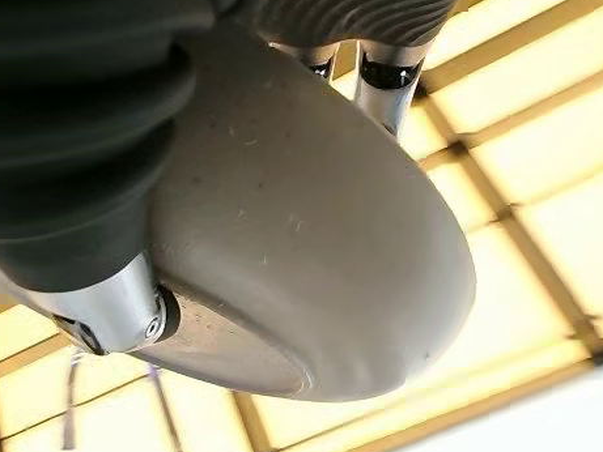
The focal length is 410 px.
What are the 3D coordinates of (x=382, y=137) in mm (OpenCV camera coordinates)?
(19, -21, 106)

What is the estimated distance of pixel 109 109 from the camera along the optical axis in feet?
0.198

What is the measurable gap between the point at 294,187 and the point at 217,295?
3.3 cm

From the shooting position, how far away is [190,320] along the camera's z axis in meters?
0.112

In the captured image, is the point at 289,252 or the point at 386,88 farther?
the point at 386,88

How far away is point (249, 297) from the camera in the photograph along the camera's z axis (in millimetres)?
101

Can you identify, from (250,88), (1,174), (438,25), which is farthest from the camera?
(438,25)

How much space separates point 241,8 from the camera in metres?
0.069

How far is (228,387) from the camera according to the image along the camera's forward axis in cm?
18.0

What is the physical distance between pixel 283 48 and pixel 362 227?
69 mm

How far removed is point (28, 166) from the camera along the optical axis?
0.208 ft

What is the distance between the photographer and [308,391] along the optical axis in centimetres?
13.2

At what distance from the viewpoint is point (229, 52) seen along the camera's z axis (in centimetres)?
9.1

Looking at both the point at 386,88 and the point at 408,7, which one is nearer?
the point at 408,7

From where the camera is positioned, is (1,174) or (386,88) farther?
(386,88)

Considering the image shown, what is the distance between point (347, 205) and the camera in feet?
0.341

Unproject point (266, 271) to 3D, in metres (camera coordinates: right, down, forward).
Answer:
(-0.009, 0.011, 0.100)

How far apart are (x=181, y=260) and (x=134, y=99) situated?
0.141 feet

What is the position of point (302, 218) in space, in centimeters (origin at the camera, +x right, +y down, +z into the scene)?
(0.0, -0.2, 10.1)

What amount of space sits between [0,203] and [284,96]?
62 mm

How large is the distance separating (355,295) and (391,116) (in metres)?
0.104

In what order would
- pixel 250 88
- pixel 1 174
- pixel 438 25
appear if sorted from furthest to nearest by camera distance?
1. pixel 438 25
2. pixel 250 88
3. pixel 1 174

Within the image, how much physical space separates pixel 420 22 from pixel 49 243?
0.116m
